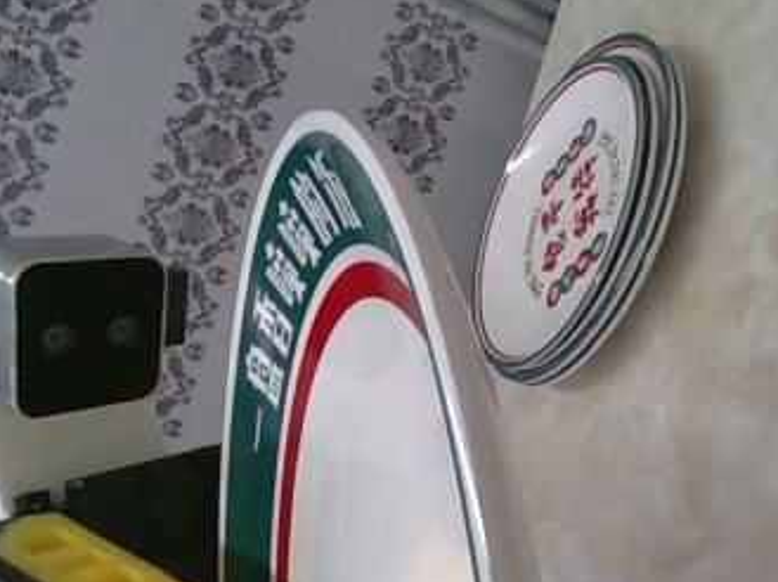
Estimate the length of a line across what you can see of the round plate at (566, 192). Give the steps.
Real span: about 17.8 cm
Edge pixels: (502, 362), (620, 60)
Span in the image = sqrt((620 - 502)^2 + (362 - 60)^2) = 324 px
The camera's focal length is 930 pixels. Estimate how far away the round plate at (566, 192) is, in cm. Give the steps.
Distance = focal length * real span / span in the image = 930 * 17.8 / 324 = 51.1 cm
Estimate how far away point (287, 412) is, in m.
0.193
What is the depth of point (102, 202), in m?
0.655
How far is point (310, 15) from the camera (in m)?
0.688
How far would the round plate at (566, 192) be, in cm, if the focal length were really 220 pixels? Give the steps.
Distance = focal length * real span / span in the image = 220 * 17.8 / 324 = 12.1 cm
